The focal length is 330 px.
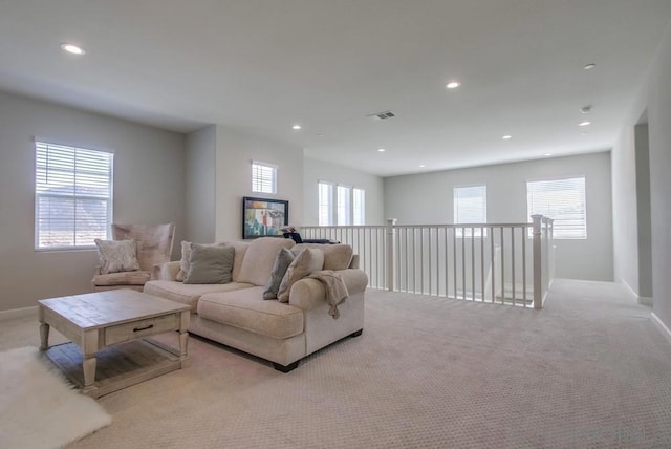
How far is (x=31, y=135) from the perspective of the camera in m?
3.99

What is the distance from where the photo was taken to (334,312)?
2559mm

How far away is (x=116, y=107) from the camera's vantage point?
14.1ft

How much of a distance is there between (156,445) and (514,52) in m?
3.87

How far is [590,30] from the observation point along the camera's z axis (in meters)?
2.63

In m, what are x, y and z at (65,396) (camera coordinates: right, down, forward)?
(-1.61, 1.02, 1.94)

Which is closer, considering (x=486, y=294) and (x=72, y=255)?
(x=72, y=255)

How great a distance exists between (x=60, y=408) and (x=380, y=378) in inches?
73.9

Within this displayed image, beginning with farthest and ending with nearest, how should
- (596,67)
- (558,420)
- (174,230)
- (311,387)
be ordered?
(174,230), (596,67), (311,387), (558,420)

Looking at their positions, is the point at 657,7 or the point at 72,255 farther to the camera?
the point at 72,255

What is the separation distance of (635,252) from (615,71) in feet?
8.29

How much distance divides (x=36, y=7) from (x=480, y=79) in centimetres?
391

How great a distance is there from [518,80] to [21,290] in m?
6.24

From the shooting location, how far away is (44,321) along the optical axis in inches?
103

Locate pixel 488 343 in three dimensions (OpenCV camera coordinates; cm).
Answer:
(133, 104, 283)

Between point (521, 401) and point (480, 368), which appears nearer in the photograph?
point (521, 401)

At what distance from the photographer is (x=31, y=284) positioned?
4.00 metres

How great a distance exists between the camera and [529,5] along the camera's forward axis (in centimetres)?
232

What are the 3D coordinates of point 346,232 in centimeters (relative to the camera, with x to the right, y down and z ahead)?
(22, 15, 636)

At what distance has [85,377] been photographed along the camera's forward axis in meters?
1.96

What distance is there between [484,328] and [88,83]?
495 cm

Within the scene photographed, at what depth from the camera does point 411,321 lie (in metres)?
3.49

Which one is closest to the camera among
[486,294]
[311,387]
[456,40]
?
[311,387]
